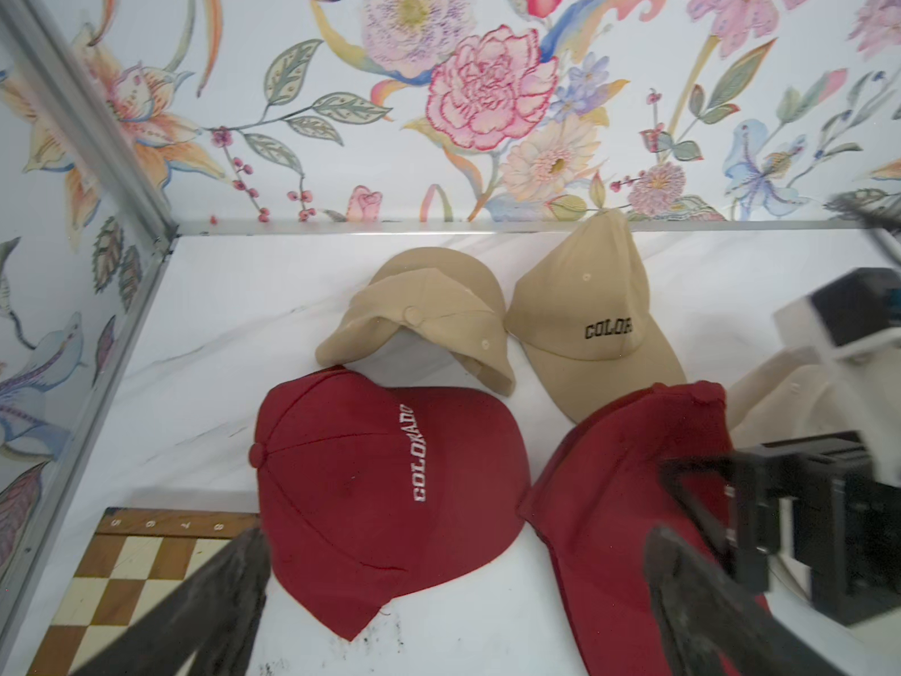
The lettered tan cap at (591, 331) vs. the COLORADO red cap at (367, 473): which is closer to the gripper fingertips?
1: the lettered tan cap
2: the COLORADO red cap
2
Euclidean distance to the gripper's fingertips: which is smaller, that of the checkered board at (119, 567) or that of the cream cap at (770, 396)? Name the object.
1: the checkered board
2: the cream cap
1
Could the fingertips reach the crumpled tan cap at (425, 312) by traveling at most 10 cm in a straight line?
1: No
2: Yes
1
